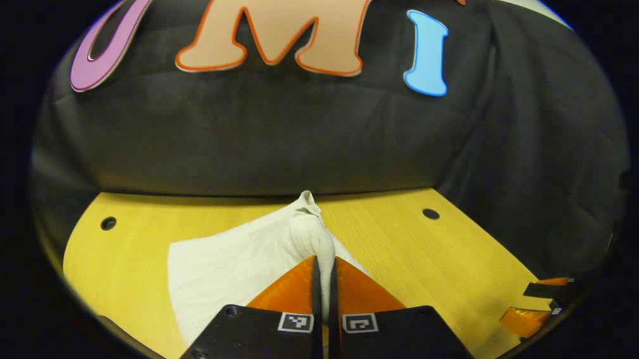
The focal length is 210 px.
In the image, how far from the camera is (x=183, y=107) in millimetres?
273

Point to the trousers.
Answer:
[253,260]

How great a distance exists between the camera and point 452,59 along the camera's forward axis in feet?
1.184

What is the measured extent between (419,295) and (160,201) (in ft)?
1.946

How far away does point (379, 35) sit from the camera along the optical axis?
30.1 centimetres

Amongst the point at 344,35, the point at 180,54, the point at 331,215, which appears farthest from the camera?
the point at 331,215

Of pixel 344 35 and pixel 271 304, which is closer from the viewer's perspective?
pixel 271 304

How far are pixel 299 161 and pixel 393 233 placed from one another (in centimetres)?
27.4

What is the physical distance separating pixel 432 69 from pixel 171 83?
55.8 cm

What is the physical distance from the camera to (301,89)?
1.079ft

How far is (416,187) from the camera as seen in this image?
22.76 inches

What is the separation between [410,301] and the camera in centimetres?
26.1

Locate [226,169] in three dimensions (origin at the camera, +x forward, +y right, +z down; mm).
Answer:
(369, -183, -22)

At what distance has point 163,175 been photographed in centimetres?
32.9

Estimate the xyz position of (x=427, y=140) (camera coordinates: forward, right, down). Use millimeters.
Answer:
(474, 287, -118)

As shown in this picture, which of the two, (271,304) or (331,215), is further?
(331,215)

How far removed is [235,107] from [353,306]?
35.0cm

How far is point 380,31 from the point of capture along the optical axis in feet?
0.970
